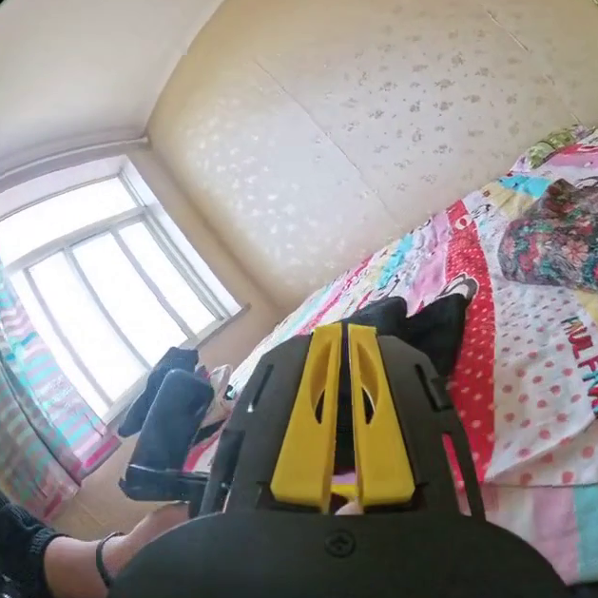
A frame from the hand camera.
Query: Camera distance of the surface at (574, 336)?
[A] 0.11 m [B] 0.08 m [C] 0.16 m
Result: [C] 0.16 m
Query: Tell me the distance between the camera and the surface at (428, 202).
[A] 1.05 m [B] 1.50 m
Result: [B] 1.50 m
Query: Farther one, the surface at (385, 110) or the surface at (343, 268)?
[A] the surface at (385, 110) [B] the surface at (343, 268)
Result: [B] the surface at (343, 268)
